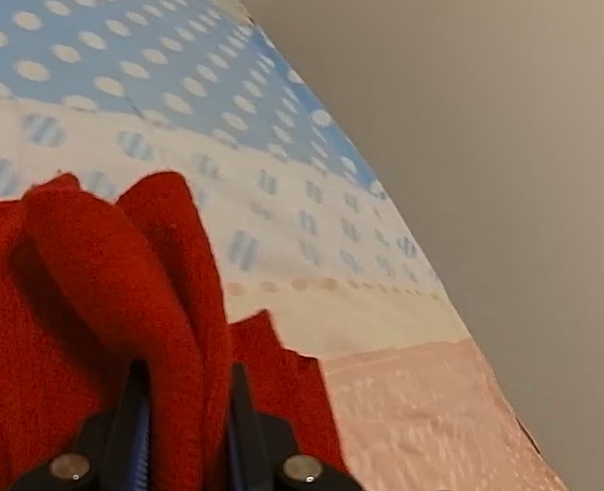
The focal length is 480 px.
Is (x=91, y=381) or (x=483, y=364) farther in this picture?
(x=483, y=364)

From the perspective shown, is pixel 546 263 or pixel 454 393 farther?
pixel 546 263

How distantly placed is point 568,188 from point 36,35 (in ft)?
4.219

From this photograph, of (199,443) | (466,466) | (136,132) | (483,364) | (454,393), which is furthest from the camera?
(483,364)

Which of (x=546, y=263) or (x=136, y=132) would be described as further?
(x=546, y=263)

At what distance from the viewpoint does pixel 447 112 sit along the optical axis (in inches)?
54.47

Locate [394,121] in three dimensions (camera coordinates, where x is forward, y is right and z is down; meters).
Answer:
(1.493, 0.310, -0.392)

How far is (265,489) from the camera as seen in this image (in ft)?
0.242

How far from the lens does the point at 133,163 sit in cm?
32.8

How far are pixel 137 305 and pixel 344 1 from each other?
5.525 feet

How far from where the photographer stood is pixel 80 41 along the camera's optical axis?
1.299 feet

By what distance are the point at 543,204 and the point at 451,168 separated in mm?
306

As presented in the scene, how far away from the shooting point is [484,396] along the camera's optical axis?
0.540 m

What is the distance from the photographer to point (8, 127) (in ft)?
0.865

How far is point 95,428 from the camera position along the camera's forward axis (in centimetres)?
8.3

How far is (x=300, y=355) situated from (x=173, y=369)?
22.9cm

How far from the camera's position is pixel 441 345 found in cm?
51.7

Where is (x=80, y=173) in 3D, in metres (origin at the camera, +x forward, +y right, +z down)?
(0.290, -0.144, -0.049)

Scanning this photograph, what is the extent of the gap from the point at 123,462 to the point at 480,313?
4.688ft

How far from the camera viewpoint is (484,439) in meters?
0.460

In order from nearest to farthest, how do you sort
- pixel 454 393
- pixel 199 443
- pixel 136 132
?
pixel 199 443 → pixel 136 132 → pixel 454 393

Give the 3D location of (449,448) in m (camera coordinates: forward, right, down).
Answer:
(0.392, 0.141, 0.177)

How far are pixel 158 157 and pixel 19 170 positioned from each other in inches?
4.59
